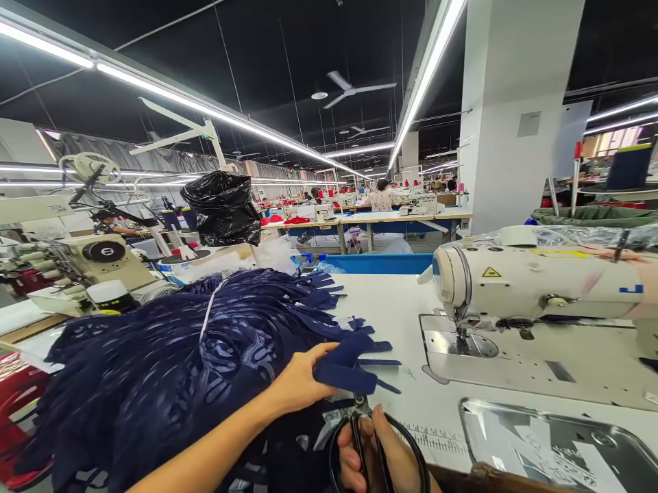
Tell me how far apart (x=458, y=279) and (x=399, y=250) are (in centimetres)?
172.0

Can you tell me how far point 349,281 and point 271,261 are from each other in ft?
1.263

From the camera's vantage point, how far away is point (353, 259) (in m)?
1.013

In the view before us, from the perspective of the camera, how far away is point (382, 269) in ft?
3.359

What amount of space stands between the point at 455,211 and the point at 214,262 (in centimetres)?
216.8

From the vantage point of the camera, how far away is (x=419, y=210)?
6.812 feet

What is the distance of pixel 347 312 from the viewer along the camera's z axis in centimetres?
54.5

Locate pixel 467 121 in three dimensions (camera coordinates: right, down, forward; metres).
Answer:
(1.475, -1.779, 2.413)

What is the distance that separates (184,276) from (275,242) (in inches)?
18.02

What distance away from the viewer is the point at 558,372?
0.354 metres

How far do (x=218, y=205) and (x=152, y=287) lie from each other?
0.386m

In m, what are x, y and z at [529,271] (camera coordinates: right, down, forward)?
(0.250, 0.041, 0.286)

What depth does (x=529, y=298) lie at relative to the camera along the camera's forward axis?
28.8 centimetres

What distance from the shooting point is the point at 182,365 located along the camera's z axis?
31.6cm

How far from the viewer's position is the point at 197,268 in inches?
39.19

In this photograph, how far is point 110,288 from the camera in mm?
485

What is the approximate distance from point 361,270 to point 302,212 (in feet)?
5.184

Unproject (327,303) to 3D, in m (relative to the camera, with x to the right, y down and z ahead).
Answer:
(-0.005, 0.205, 0.590)
